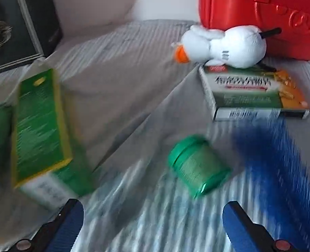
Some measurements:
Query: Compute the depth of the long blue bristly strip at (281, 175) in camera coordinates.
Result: Around 18.1 centimetres.
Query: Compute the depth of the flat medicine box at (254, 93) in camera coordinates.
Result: Around 23.2 centimetres.
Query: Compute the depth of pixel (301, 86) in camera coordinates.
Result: Around 27.5 centimetres.
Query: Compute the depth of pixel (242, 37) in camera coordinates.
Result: Around 22.9 centimetres.
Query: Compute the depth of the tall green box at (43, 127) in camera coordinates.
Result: Around 16.2 centimetres.
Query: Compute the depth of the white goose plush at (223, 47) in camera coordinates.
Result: Around 24.4 centimetres.
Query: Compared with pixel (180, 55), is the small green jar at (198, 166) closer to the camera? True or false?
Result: True.
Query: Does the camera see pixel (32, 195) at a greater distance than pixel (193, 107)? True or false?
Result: False.
